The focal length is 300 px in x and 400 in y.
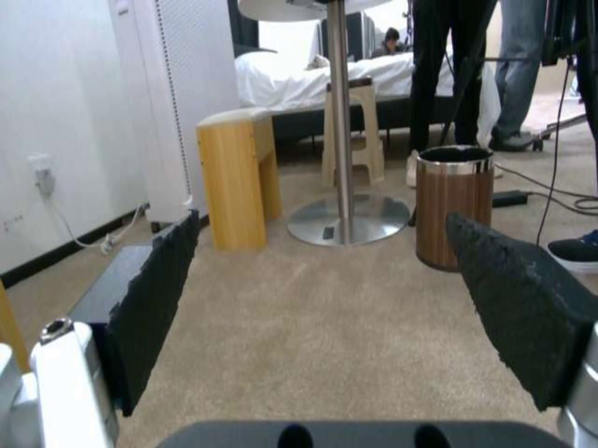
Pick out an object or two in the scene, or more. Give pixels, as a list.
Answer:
- brown wood-grain bin [453,205]

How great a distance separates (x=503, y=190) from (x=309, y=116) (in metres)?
1.462

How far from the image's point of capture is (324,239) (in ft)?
4.239

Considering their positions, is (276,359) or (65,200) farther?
(65,200)

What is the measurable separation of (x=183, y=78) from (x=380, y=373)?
125.2 cm

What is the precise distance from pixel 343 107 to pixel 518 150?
1519 mm

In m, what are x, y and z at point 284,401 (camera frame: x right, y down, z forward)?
(-0.035, 0.296, 0.668)

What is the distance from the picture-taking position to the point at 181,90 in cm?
137.7

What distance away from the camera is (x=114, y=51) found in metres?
1.664

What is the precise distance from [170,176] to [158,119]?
20.7 cm

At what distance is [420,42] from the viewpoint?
5.129 ft

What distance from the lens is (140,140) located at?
1.466 m

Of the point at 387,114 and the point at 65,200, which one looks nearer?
the point at 65,200

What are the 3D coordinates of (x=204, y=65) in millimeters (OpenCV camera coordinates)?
(-475, -591, 1494)

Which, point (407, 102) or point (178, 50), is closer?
point (178, 50)

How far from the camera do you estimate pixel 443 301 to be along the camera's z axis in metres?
0.899

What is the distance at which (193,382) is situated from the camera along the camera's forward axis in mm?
736

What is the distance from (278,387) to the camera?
70.2 cm
